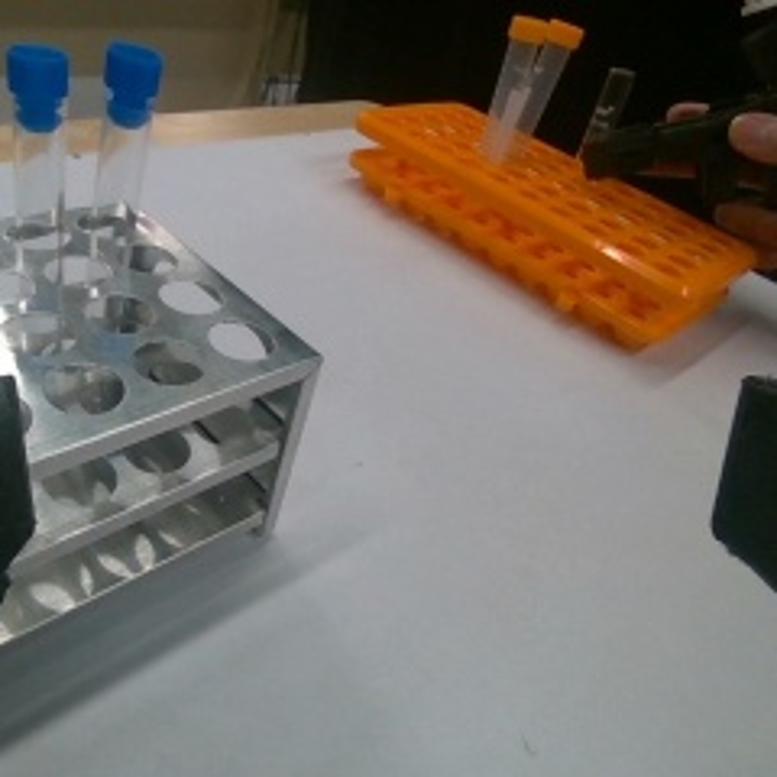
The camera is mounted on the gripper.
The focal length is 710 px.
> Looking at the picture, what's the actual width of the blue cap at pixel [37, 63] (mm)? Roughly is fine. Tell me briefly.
The real width of the blue cap at pixel [37, 63] is roughly 14 millimeters.
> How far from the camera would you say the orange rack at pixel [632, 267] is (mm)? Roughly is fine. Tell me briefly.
The camera is separated from the orange rack at pixel [632, 267] by 369 millimeters.
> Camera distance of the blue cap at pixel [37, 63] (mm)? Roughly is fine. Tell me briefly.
The blue cap at pixel [37, 63] has a depth from the camera of 180 millimeters.
